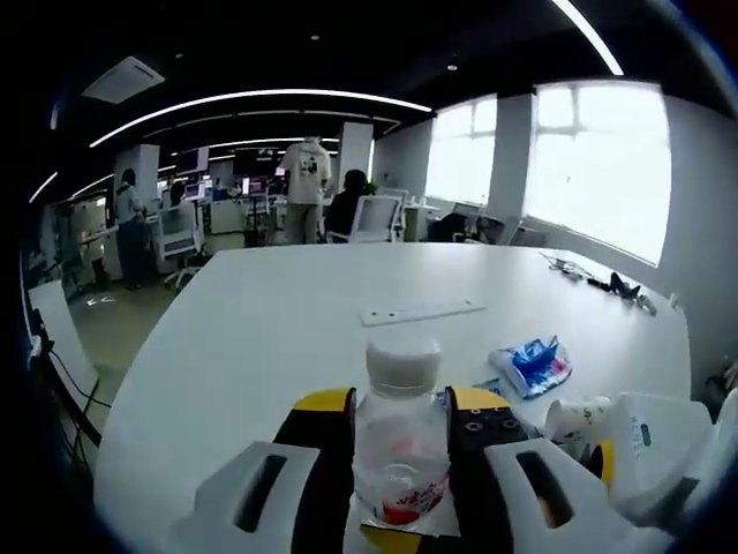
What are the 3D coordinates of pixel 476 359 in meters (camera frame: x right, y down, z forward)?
(0.136, 0.120, 0.367)

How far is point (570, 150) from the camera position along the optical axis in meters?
1.781

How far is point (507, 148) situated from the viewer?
8.277 ft

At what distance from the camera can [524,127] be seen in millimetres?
2191

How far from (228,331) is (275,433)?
23.4 cm

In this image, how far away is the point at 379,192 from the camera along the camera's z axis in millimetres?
3218

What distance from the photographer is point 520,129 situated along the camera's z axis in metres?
2.251

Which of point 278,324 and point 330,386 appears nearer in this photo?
point 330,386

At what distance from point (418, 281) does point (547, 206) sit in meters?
2.458

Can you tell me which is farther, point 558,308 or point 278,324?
point 558,308

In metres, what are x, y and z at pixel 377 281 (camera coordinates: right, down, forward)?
(-0.039, -0.011, 0.633)

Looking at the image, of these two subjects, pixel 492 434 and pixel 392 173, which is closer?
pixel 492 434

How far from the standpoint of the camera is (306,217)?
2.487 m

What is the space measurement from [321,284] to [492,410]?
1.797 ft

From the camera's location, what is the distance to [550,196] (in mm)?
2176

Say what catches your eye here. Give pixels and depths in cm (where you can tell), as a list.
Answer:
- clear plastic water bottle (400, 456)
- flat white strip (421, 312): 49.9 cm
- white table (265, 335): 36.9 cm
- blue snack packet (533, 364): 31.8 cm
- paper cup (577, 416): 18.4 cm

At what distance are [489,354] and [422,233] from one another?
3.006 metres

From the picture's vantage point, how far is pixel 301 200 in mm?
2337
